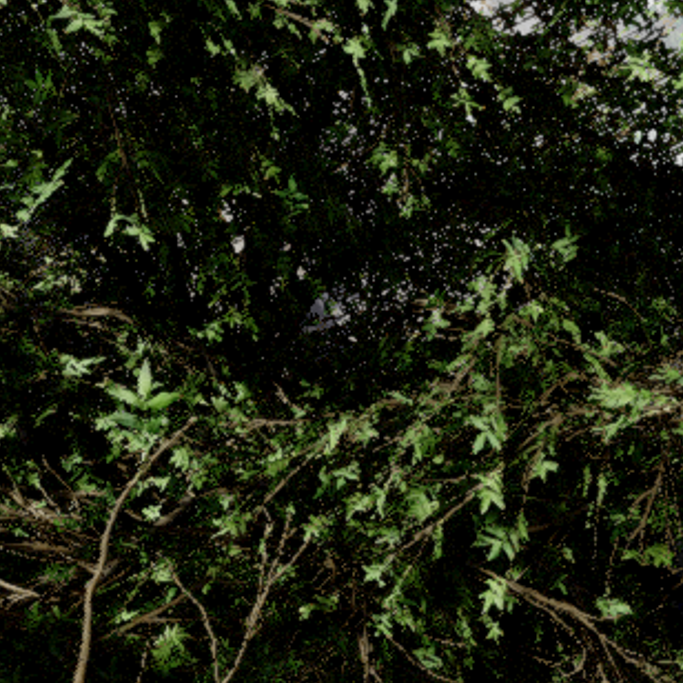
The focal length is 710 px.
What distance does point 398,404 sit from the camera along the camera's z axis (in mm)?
3720

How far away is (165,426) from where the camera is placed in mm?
3303

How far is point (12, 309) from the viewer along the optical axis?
4.47 m

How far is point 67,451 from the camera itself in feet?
13.8

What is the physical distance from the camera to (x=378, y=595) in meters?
3.24

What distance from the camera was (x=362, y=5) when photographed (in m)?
2.49

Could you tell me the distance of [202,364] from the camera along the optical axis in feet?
20.0
